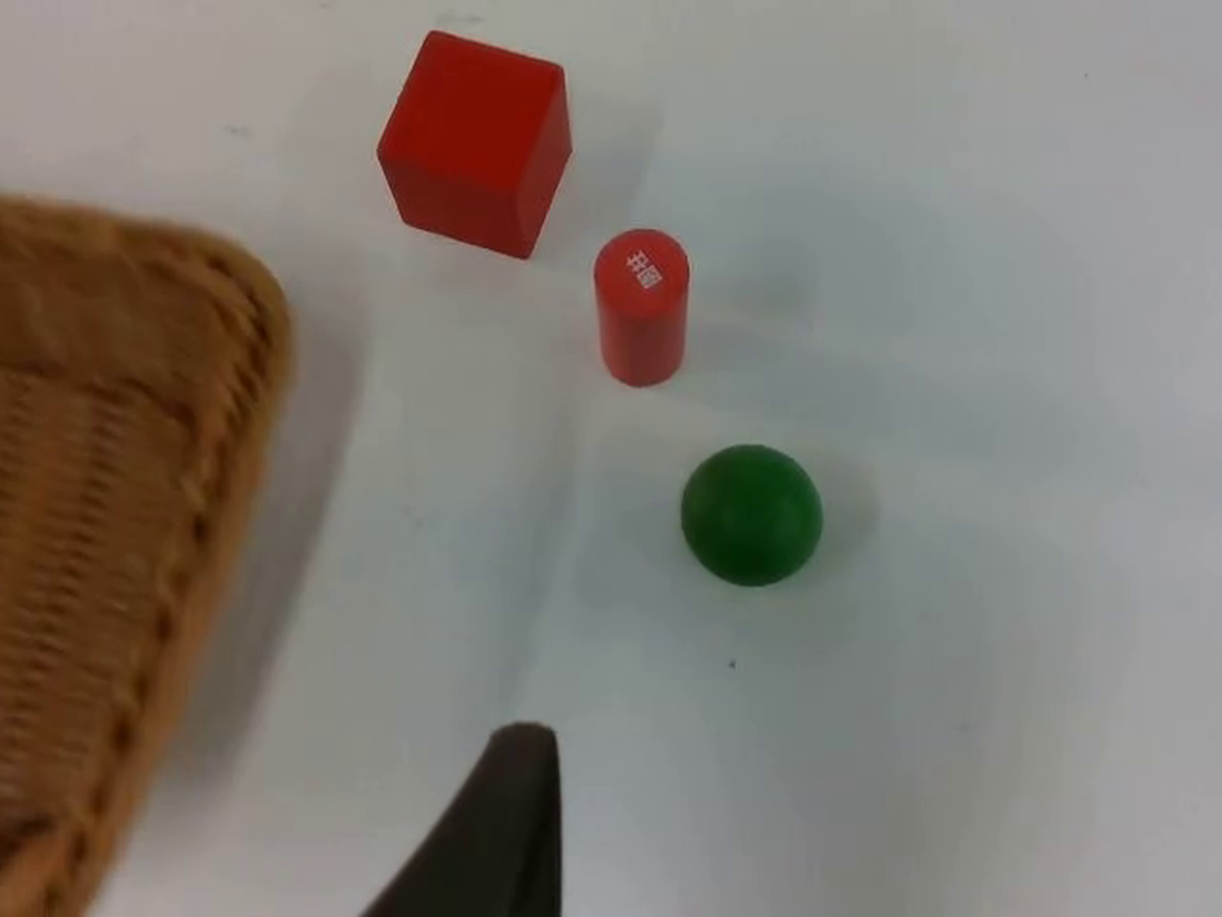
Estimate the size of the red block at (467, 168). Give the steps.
True size ≈ 6.5 cm
Endpoints: (447, 236), (504, 50)
Size in the image = √((504 - 447)² + (236 - 50)²) = 195 px
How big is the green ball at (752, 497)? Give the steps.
True size ≈ 4.3 cm
Endpoints: (752, 446), (752, 585)
Size in the image = 585 - 446 = 139 px
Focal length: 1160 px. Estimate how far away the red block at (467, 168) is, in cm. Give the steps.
Distance from the camera = focal length · true size / size in the image = 1160 · 6.5 / 195 = 38.7 cm
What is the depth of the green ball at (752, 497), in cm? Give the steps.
Distance from the camera = focal length · true size / size in the image = 1160 · 4.3 / 139 = 35.9 cm
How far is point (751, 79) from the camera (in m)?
0.438
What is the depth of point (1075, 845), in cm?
35.1
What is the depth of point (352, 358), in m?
0.407
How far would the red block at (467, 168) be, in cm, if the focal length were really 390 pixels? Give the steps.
Distance from the camera = focal length · true size / size in the image = 390 · 6.5 / 195 = 13.0 cm
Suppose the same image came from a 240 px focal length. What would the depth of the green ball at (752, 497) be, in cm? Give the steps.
Distance from the camera = focal length · true size / size in the image = 240 · 4.3 / 139 = 7.4 cm
